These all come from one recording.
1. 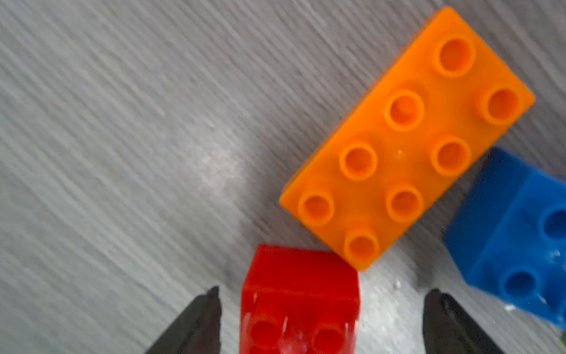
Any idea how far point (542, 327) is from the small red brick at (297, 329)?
About 7.9 cm.
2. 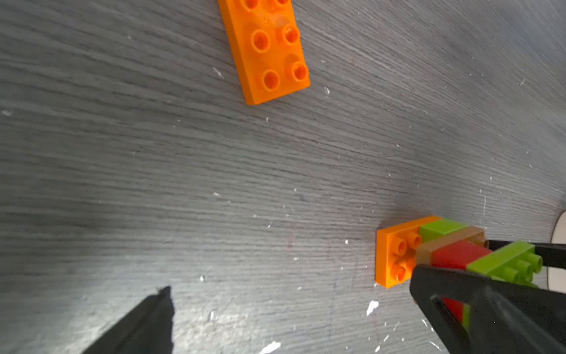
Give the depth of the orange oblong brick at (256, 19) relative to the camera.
About 13.3 cm.
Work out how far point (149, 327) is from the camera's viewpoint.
Point (149, 327) sits about 9.6 cm away.
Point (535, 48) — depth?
Maybe 32.5 cm.
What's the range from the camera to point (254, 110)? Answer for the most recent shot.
About 15.0 cm from the camera.
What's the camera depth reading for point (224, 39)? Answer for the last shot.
13.8 cm from the camera.
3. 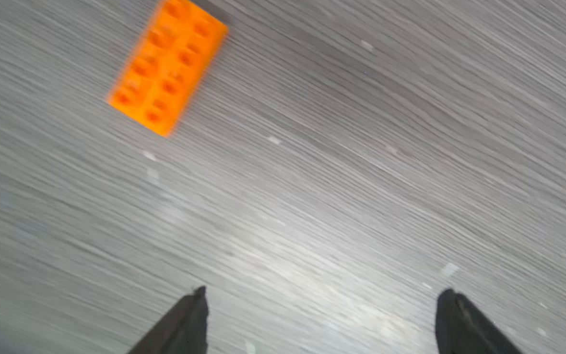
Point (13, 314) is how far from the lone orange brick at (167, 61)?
I'd say 15.7 cm.
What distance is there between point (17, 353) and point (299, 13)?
23.6 cm or so.
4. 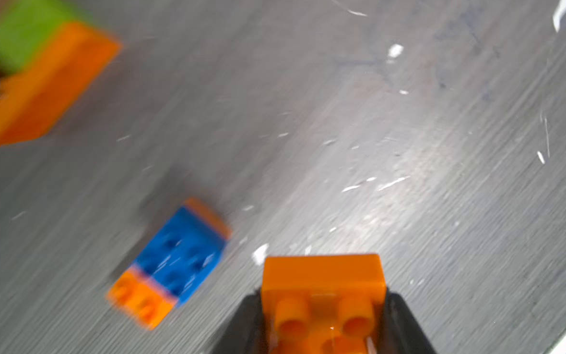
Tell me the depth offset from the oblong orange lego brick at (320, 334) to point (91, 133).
9.7 cm, approximately.
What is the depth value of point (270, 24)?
Its depth is about 17.0 cm.
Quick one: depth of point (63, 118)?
18.1 cm, roughly.
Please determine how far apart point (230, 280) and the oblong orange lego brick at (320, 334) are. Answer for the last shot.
About 12.4 cm, straight-line.
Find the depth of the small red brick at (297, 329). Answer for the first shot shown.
It's 9.0 cm away.
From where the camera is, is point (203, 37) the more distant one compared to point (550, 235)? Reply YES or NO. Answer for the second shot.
NO
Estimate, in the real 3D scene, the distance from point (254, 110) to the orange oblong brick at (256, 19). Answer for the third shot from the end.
It comes to 3.8 cm.
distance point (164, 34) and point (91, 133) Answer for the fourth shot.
roughly 6.3 cm
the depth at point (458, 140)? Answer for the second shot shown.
Close to 25.1 cm.
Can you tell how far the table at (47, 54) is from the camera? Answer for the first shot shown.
Maybe 9.2 cm.
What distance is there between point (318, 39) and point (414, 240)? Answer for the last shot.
Around 12.7 cm.
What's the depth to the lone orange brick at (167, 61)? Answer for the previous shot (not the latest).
Estimated at 16.4 cm.
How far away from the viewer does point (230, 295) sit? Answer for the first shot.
11.1 cm or so.
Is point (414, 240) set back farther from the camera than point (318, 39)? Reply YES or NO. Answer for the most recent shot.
YES
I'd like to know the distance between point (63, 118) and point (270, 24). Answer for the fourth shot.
That's roughly 11.9 cm.
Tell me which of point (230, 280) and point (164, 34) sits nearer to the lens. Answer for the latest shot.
Point (164, 34) is closest.
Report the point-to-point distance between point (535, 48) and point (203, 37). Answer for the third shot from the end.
Just about 38.3 cm.
